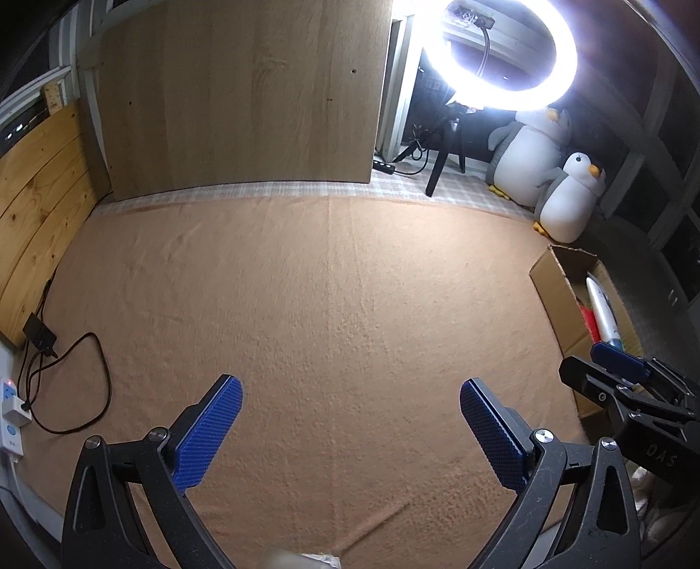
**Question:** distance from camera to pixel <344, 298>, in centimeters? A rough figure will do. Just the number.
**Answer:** 31

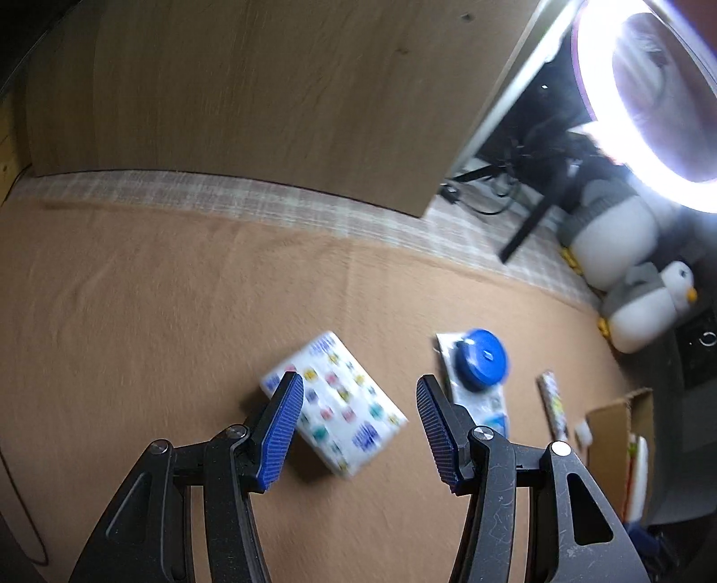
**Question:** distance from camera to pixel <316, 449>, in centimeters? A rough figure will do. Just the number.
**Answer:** 14

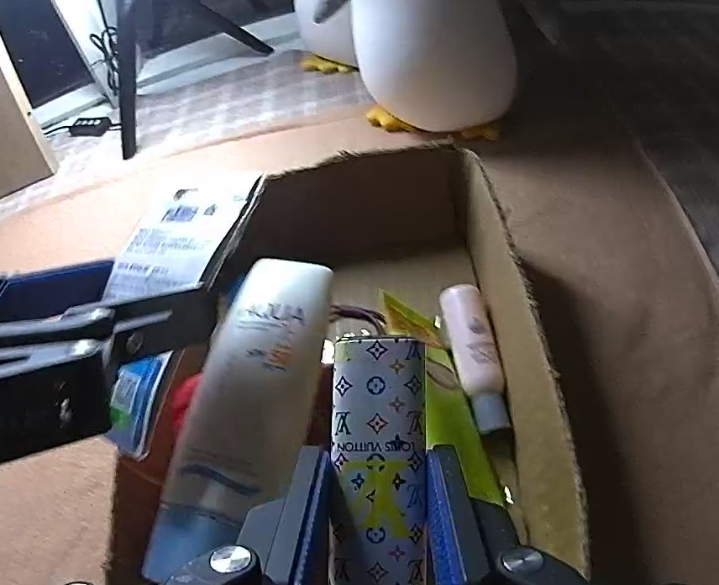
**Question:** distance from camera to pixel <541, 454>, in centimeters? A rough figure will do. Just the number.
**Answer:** 18

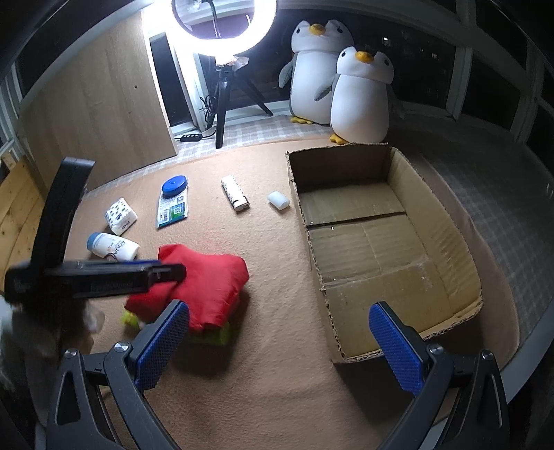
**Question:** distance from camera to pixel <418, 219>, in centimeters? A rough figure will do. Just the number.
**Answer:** 25

